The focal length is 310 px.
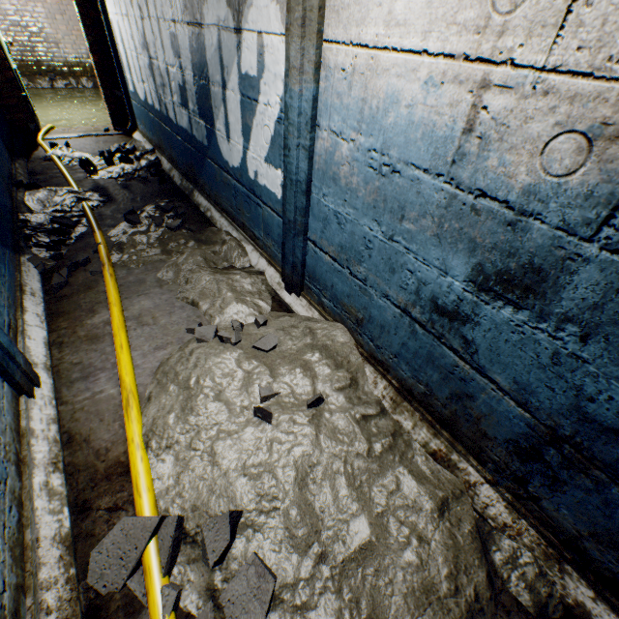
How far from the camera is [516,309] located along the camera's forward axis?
42.4 inches

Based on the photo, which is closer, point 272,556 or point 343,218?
point 272,556

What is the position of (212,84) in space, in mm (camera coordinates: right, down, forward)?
(-761, -1760, 2422)

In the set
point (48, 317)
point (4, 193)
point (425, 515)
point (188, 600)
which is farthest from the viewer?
point (4, 193)

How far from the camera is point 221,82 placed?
228 centimetres

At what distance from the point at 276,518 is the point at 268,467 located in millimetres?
200

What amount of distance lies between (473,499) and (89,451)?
1.88m

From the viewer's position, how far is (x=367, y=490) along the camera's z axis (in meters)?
1.41

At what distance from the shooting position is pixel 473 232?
111 centimetres

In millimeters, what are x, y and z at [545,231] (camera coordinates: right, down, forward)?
(708, -234, 931)

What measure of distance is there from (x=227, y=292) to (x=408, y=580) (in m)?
1.89

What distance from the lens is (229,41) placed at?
6.58 ft

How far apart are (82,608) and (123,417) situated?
772mm

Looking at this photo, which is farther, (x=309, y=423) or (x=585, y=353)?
(x=309, y=423)

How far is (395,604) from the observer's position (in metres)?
1.13

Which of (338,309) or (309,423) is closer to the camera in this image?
(309,423)

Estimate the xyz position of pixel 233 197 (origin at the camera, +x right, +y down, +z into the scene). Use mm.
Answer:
(-697, -1025, 2840)

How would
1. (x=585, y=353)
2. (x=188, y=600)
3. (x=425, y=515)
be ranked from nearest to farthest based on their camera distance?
(x=585, y=353) → (x=188, y=600) → (x=425, y=515)

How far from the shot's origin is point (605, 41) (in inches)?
27.9

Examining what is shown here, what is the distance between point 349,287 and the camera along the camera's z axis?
1837 mm

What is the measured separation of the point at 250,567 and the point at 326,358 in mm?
1047

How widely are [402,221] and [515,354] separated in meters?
0.69

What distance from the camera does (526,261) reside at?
100 centimetres
